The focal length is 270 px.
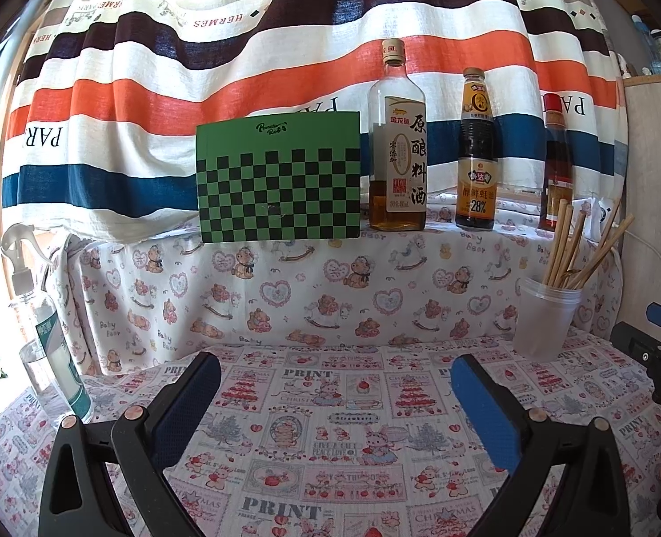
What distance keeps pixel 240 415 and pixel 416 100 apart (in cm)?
39.4

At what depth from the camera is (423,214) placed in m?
0.323

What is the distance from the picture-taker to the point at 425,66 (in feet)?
0.961

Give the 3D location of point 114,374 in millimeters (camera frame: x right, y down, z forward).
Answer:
(-351, 167, 313)

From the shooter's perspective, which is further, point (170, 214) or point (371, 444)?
point (170, 214)

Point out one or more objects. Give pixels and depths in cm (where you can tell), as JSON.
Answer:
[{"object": "oyster sauce bottle", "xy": [478, 156], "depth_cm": 31.1}, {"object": "cooking wine bottle", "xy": [397, 148], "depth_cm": 28.6}, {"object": "green checkered box", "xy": [279, 178], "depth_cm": 26.1}, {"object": "spray bottle", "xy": [38, 326]}, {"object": "red-capped bottle", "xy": [555, 166], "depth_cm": 32.1}, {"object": "cup", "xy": [544, 323], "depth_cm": 25.4}]

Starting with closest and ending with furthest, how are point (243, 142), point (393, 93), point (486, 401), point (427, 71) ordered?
point (486, 401)
point (243, 142)
point (393, 93)
point (427, 71)

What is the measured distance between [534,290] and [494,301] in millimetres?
71

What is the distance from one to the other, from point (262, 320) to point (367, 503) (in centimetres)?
23.8

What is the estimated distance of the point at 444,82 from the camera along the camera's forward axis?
307 mm

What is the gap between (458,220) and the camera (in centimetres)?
36.1

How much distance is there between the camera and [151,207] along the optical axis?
0.321 m

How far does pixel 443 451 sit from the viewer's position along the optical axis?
0.561 ft

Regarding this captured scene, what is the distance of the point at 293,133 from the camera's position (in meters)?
0.246

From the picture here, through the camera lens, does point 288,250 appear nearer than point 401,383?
No

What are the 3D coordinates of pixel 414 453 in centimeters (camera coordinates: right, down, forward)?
(6.7, 14.8, 17.5)

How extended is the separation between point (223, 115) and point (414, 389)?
40.8 cm

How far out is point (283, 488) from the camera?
146 mm
